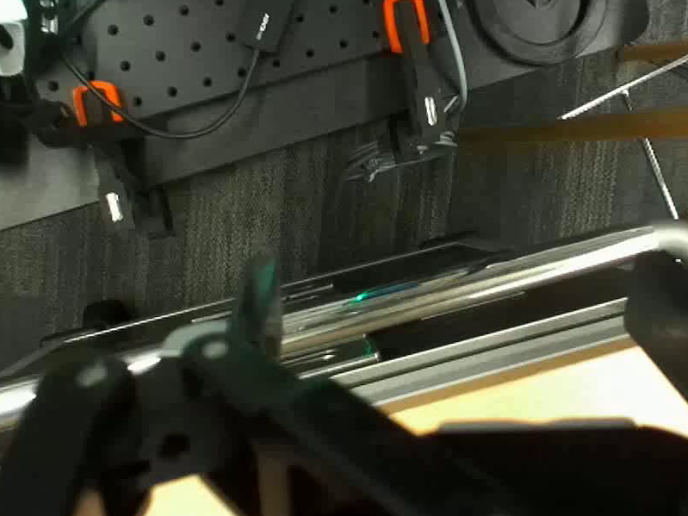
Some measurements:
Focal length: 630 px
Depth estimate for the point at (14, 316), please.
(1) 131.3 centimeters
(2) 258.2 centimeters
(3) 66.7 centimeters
(1)
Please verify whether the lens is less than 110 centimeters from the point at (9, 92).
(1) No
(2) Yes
(2)
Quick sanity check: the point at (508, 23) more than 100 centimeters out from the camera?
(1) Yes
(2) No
(2)
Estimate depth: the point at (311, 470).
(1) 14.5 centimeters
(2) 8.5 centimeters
(2)
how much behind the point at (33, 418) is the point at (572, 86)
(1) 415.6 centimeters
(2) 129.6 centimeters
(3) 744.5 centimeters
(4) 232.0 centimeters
(2)
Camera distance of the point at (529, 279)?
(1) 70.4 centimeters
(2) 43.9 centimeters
(2)
